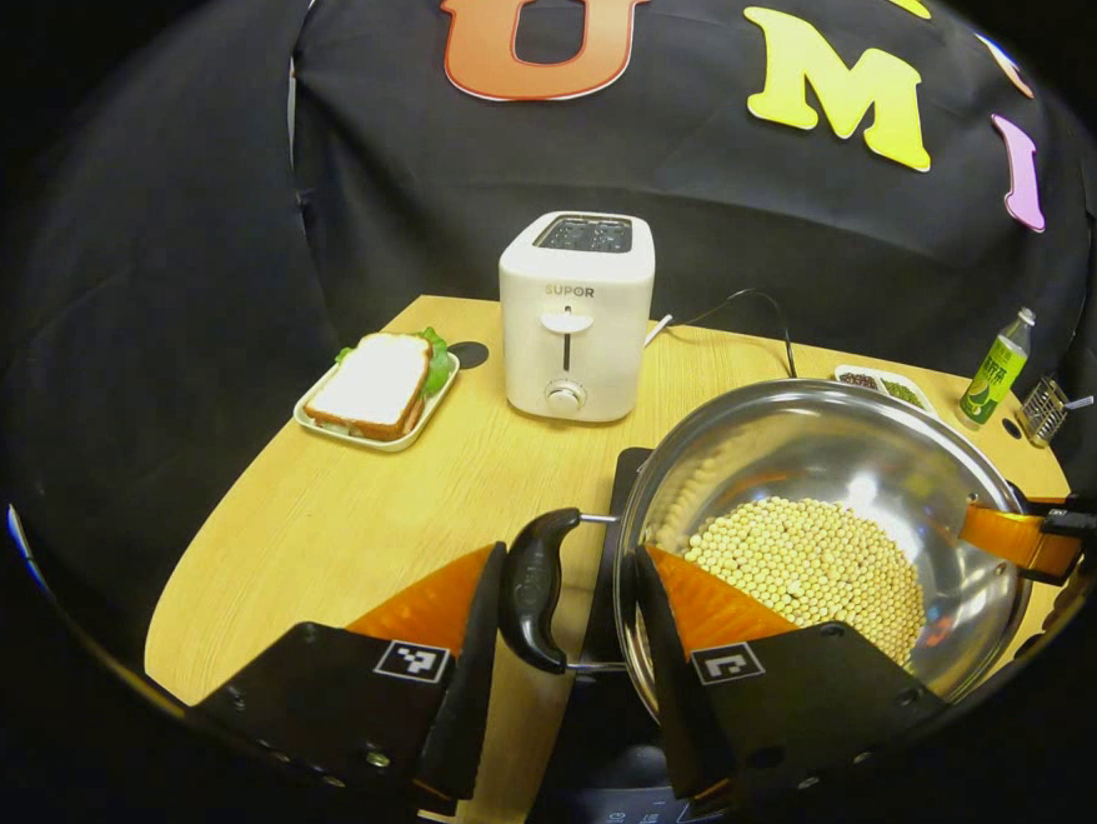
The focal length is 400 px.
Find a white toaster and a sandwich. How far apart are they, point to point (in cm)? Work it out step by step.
White toaster: pixel (577, 260), depth ≈ 26.4 cm
Sandwich: pixel (394, 369), depth ≈ 31.3 cm
Gap in the image plane ≈ 17.7 cm
Depth gap = 31.3 - 26.4 = 4.9 cm
Total distance = sqrt(gap in the image plane^2 + depth gap^2) = sqrt(17.7^2 + 4.9^2) = 18.4 cm
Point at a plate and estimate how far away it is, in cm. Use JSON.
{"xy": [361, 442], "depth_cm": 27.2}
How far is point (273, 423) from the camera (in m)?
0.510
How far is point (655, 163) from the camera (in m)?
0.446
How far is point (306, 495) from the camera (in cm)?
23.8
